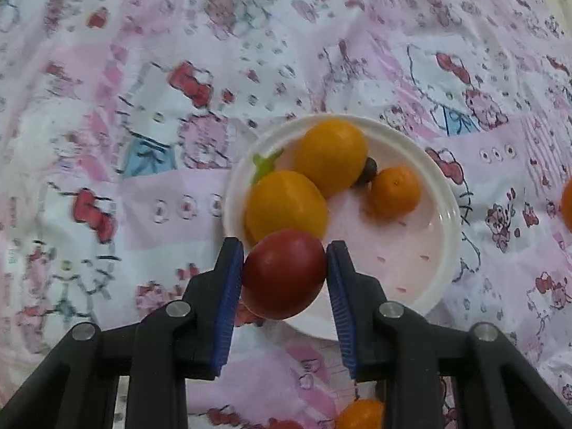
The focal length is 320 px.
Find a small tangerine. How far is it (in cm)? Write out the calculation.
Pixel: (394, 192)
Edge pixels: (379, 171), (404, 216)
Apparent size = sqrt((404 - 379)^2 + (216 - 171)^2) = 51 px
True size: about 4.4 cm
Distance = focal length * true size / apparent size = 320 * 4.4 / 51 = 27.6 cm
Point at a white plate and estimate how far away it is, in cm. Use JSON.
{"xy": [433, 271], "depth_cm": 23.5}
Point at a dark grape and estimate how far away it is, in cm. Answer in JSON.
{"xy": [367, 170], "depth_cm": 27.5}
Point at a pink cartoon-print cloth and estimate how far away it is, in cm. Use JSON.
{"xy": [177, 68], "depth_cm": 30.6}
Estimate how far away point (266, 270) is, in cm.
11.3
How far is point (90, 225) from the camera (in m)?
0.212
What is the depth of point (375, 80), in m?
0.339
